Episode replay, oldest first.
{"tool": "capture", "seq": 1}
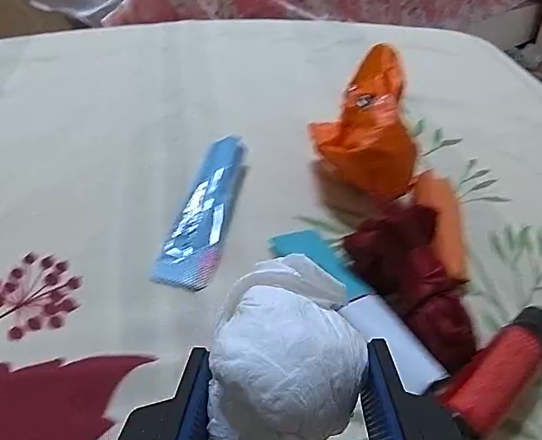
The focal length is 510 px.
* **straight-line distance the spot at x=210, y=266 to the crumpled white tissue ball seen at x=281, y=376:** 0.12 m
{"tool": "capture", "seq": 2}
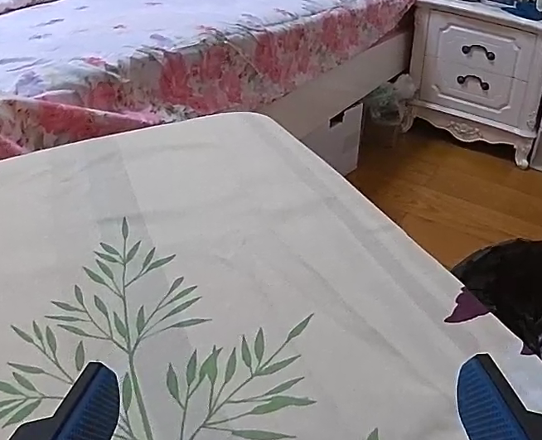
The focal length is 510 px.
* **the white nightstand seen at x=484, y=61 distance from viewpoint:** 1.67 m
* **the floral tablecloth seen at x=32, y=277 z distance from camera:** 0.29 m
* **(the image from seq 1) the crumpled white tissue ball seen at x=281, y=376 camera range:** 0.10 m
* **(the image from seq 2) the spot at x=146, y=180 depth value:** 0.39 m
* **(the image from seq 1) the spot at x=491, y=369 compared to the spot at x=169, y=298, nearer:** The spot at x=491, y=369
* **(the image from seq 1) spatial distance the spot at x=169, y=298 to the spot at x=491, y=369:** 0.12 m
